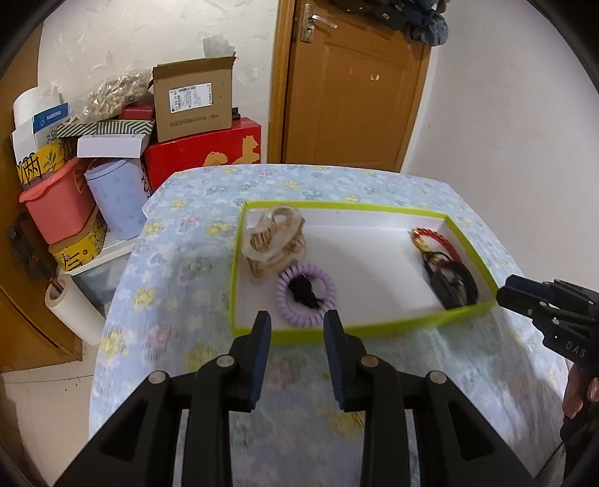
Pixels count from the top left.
Looking at the point at (380, 249) and the point at (295, 269), what sits nearer the lens is the point at (295, 269).
Looking at the point at (266, 430) and the point at (125, 280), what sits nearer the lens is the point at (266, 430).
Looking at the point at (151, 264) and the point at (421, 87), what sits nearer the lens is the point at (151, 264).
As the crow flies, the point at (125, 280) to the point at (266, 430) is 195mm.
Relative to the camera, the point at (234, 147) sits at a depth of 686mm.
The real-world distance between the point at (234, 147) and the point at (295, 269) is approximately 651mm.
